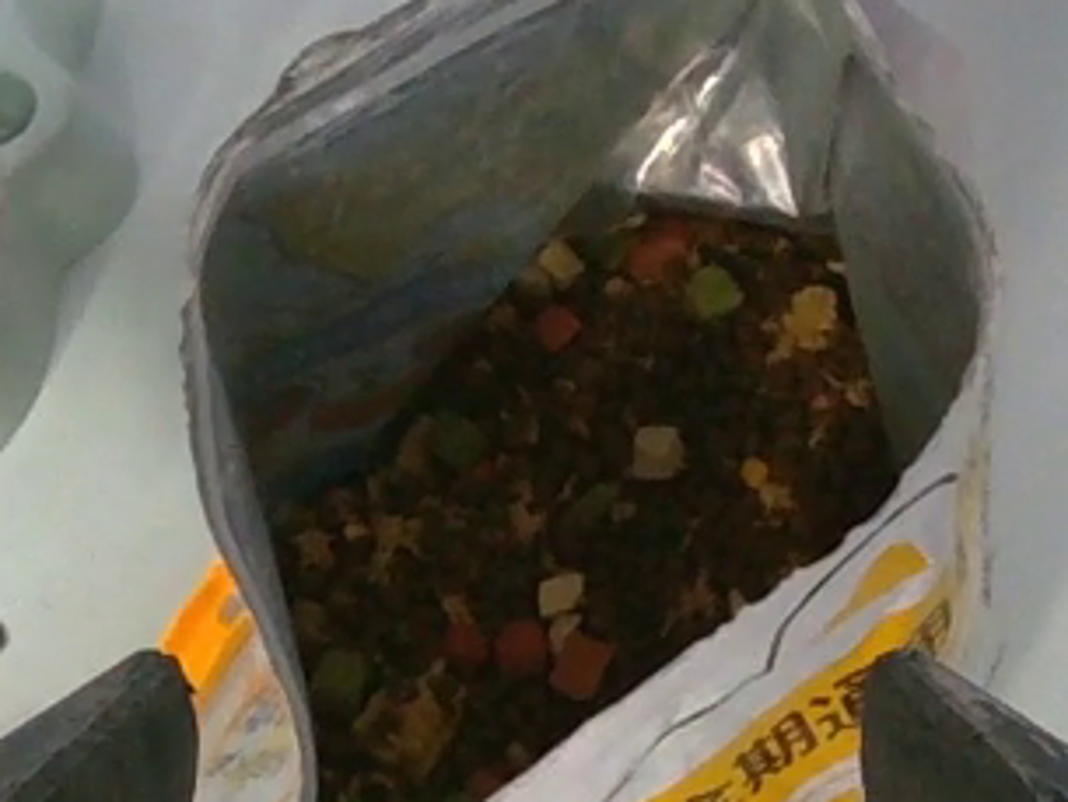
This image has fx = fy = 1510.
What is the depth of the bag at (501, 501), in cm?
25.1
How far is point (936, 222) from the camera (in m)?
0.265
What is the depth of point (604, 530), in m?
0.409
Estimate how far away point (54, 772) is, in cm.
10.9
